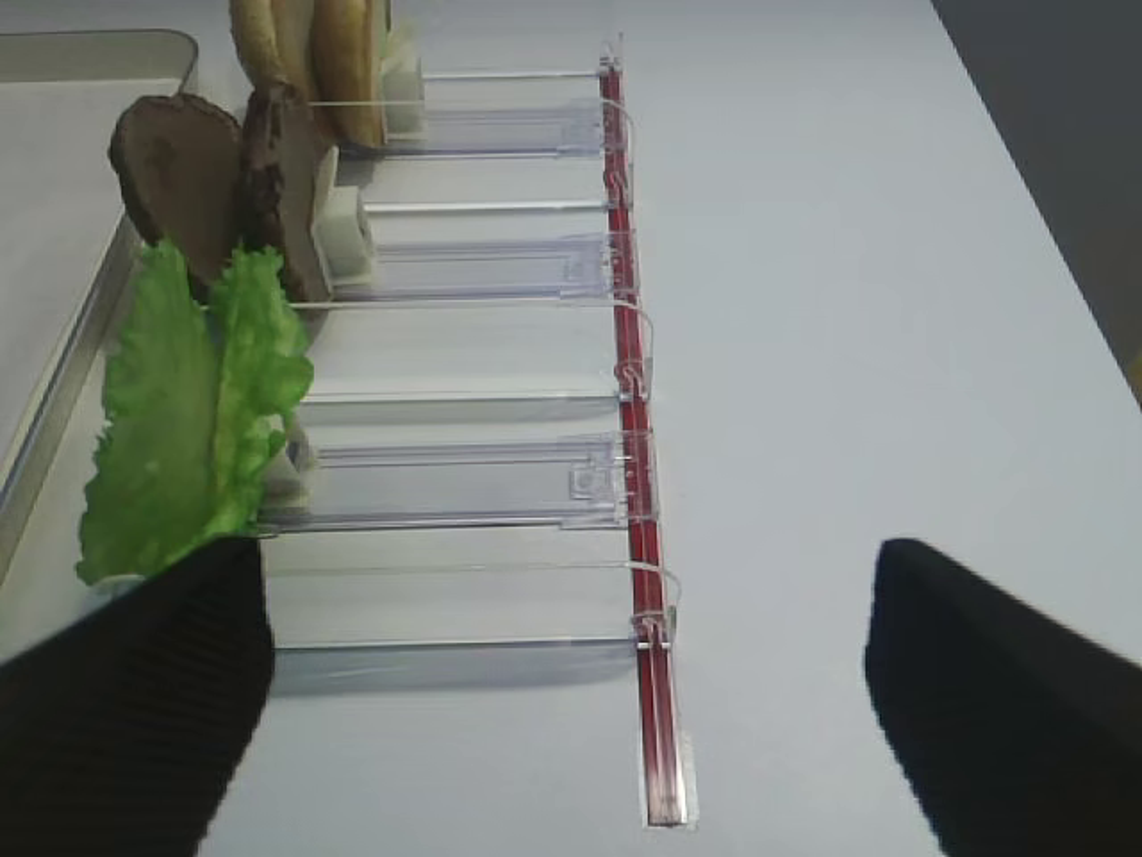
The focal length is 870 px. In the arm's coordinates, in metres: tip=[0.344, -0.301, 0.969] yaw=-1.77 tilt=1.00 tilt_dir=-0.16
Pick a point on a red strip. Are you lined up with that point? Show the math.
Red strip: pixel (628, 384)
Where the gripper would land if it went straight down: (608, 818)
Error right in the picture ≈ 0.012 m
Error up in the picture ≈ 0.161 m
Picture right, in the arm's axes = (cos(yaw), sin(yaw)) = (cos(-1.77), sin(-1.77)) = (-0.198, -0.980)
Picture up, in the arm's axes = (-sin(yaw), cos(yaw)) = (0.980, -0.198)
Move = error right × picture right + error up × picture up = 0.012 × (-0.198, -0.980) + 0.161 × (0.980, -0.198) = (0.155, -0.044) m
Goal = tip + move = (0.344, -0.301) + (0.155, -0.044) = (0.499, -0.345) m
Distance to move = √(0.155² + (-0.044)²) = 0.161 m
Lined up (within 0.02 m)? 0.161 ≥ 0.02, so no
